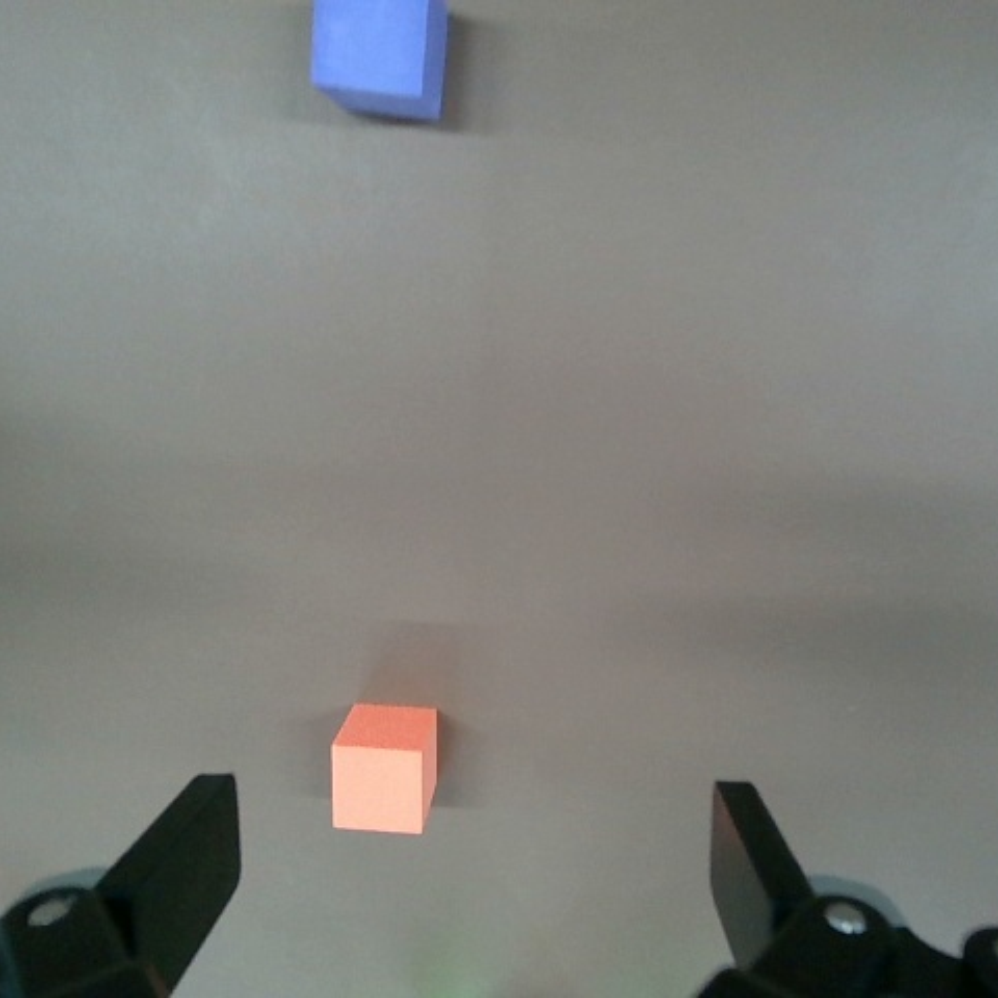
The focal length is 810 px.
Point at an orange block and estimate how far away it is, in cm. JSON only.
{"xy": [385, 766], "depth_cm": 52.7}
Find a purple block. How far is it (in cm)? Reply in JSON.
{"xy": [379, 55], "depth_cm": 41.6}
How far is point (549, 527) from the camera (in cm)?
53.7
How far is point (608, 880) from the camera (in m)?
0.605
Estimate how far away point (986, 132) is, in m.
0.468
